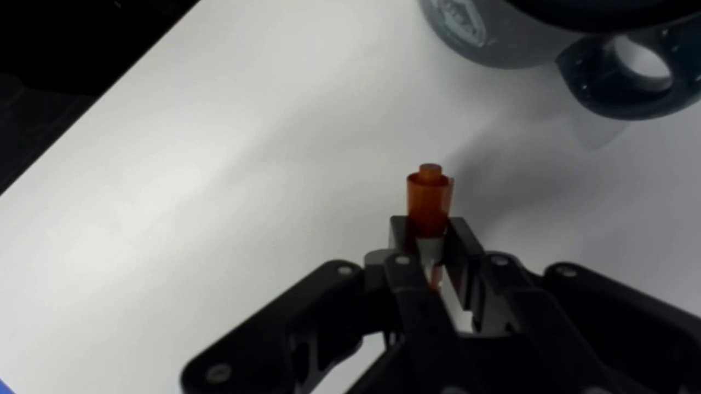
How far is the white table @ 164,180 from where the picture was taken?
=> 21.7 cm
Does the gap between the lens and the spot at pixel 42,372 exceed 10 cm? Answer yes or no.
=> Yes
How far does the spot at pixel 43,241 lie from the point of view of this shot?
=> 22.5 cm
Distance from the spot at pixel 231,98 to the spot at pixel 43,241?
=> 13.5 cm
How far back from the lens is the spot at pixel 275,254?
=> 22.1 cm
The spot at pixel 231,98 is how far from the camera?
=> 20.8 cm
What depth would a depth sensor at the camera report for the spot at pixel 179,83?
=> 20.8 cm
